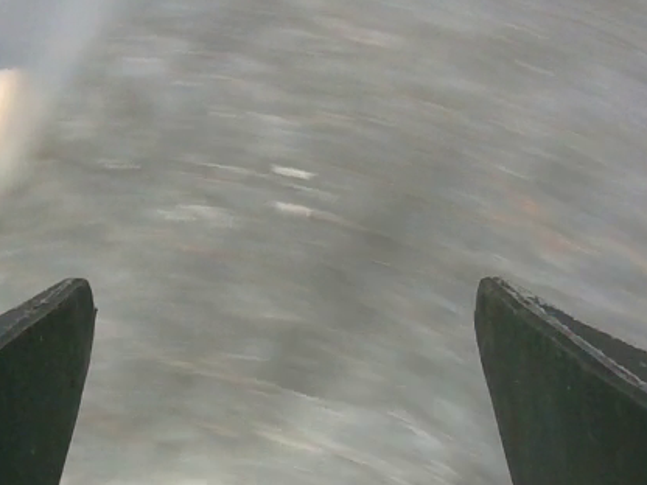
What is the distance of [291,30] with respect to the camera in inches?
17.43

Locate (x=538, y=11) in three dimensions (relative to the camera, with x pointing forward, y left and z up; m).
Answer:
(0.407, -0.130, 0.140)

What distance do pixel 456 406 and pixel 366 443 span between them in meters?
0.049

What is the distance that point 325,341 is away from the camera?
1.201 ft

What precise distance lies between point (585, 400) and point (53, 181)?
0.414 metres

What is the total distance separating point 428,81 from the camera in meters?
0.407

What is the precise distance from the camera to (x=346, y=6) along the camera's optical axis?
1.440 ft

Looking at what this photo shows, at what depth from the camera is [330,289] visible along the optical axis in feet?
1.232

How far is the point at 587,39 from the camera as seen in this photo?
1.290 feet

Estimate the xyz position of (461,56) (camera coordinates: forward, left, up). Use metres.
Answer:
(0.408, -0.083, 0.113)

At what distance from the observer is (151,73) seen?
0.456m

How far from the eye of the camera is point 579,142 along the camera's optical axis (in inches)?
14.71

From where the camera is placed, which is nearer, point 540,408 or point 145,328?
point 540,408

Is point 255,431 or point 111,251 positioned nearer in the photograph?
point 255,431

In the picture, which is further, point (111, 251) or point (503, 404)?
point (111, 251)

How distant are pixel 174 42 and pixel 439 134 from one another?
200 millimetres

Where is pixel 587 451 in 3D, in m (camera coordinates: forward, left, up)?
(0.097, -0.037, -0.029)

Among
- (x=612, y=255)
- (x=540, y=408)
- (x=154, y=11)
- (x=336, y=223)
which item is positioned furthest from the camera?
(x=154, y=11)

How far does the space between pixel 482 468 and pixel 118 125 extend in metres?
0.309

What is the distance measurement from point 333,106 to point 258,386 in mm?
174

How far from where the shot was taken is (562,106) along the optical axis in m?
0.383

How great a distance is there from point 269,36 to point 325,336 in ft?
0.681

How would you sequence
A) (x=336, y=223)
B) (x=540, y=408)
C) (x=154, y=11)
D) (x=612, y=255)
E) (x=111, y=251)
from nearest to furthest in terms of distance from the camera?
(x=540, y=408)
(x=612, y=255)
(x=336, y=223)
(x=111, y=251)
(x=154, y=11)
